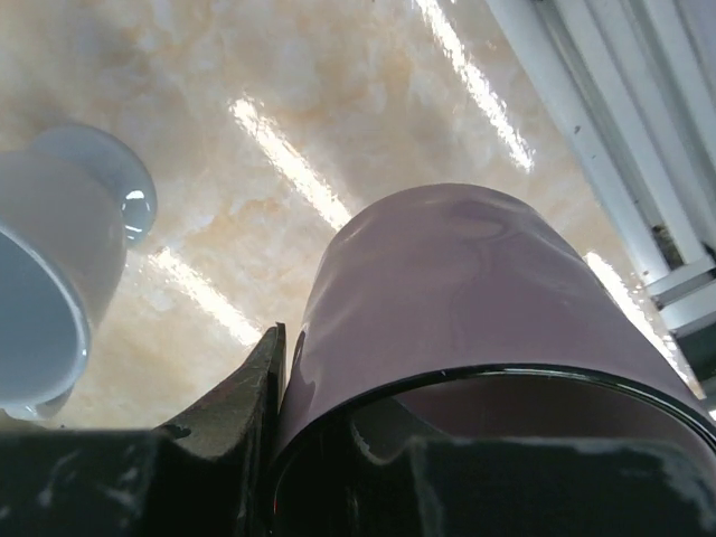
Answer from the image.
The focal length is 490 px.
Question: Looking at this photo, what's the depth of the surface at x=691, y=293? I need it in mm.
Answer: 281 millimetres

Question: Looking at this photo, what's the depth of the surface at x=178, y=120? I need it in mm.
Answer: 206 millimetres

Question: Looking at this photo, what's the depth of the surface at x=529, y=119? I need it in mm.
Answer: 212 millimetres

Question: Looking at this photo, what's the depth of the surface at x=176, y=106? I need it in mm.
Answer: 203 millimetres

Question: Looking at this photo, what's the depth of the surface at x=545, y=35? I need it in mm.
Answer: 210 millimetres

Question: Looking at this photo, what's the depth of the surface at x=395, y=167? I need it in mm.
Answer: 221 millimetres

